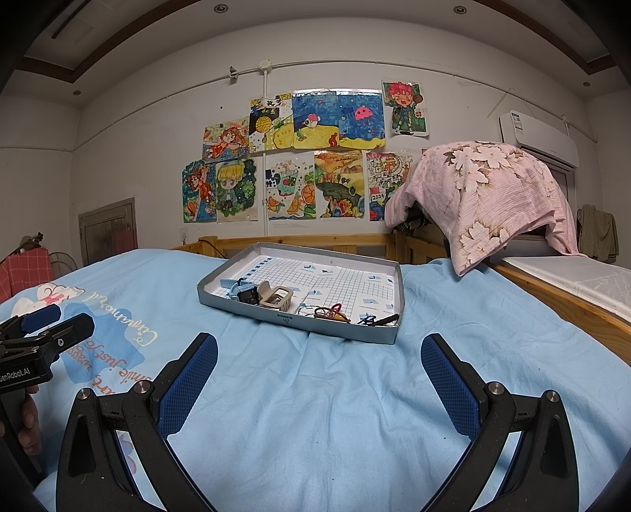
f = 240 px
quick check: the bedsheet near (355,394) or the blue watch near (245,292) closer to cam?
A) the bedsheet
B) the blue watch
A
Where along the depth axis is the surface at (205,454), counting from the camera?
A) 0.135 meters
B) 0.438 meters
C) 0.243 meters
A
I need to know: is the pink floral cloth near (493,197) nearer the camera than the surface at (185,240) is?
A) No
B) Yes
B
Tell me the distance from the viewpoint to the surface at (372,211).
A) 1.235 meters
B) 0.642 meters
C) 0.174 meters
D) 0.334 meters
A
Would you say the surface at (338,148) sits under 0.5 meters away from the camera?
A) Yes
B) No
B
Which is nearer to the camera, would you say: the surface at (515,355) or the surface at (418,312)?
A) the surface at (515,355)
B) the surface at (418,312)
A
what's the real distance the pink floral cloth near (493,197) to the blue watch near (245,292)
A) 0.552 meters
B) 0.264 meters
A
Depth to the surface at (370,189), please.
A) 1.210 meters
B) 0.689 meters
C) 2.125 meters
A
